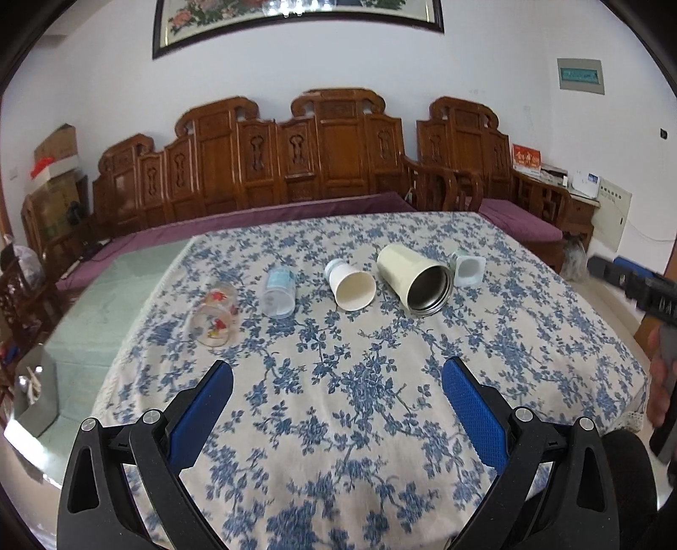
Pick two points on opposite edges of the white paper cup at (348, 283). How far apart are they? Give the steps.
Physical span ≈ 6.6 cm
Edge pixels: (332, 291), (370, 274)
Span in the image = sqrt((370 - 332)^2 + (291 - 274)^2) = 42 px
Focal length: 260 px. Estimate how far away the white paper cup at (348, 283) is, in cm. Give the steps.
Distance from the camera = focal length * physical span / span in the image = 260 * 6.6 / 42 = 40.9 cm
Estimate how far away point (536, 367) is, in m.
0.293
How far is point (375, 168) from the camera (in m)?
1.335
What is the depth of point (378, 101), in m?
1.177
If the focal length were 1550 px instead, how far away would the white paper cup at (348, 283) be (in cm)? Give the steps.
Distance from the camera = focal length * physical span / span in the image = 1550 * 6.6 / 42 = 243.6 cm
